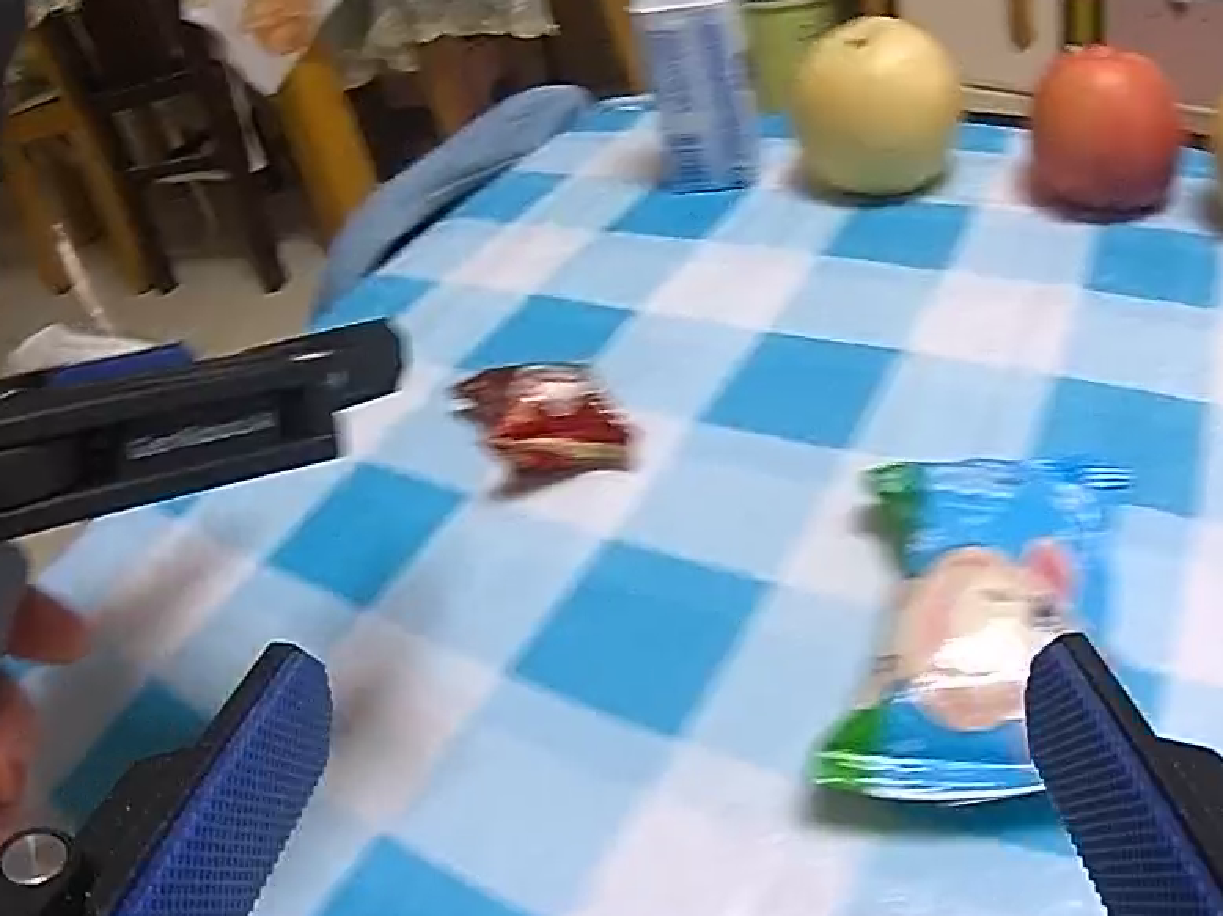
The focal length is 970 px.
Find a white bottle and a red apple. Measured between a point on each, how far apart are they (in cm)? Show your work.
White bottle: pixel (692, 30), depth ≈ 41.8 cm
Red apple: pixel (1102, 121), depth ≈ 36.3 cm
Offset across the image ≈ 17.7 cm
Depth offset = 41.8 - 36.3 = 5.5 cm
Total distance = √(offset across the image² + depth offset²) = √(17.7² + 5.5²) = 18.5 cm
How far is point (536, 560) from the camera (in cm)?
29.0
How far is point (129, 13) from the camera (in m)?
1.29
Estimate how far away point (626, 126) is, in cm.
56.5
